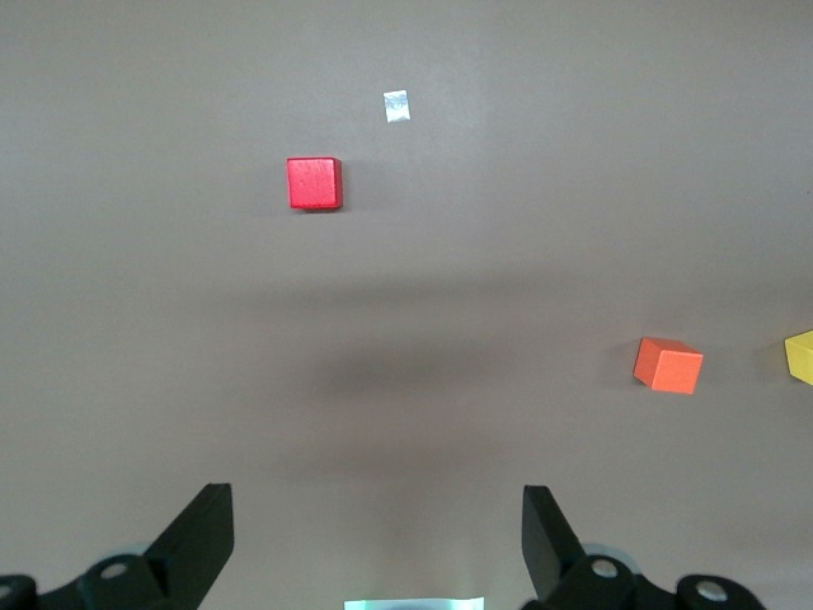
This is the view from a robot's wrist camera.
spatial distance the orange cube at x=668, y=366 to the red block at x=315, y=183:
43.2 centimeters
distance from camera to the orange cube:
54.8 centimeters
the red block grasp width:
5.5 centimeters
distance camera to the red block:
49.4 centimeters
